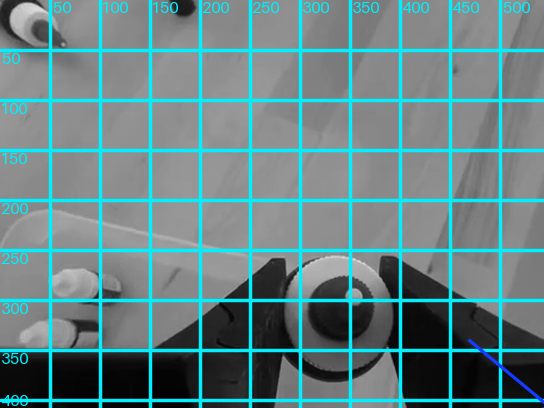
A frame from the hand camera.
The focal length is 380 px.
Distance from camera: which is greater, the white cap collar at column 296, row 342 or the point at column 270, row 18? The point at column 270, row 18.
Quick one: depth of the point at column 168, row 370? 3.5 cm.
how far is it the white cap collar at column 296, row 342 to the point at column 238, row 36 26.2 cm.
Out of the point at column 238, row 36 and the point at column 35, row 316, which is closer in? The point at column 35, row 316.
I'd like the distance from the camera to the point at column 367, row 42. 27.7 cm.
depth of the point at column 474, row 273 21.6 cm.
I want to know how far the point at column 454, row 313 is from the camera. 6.8 cm.
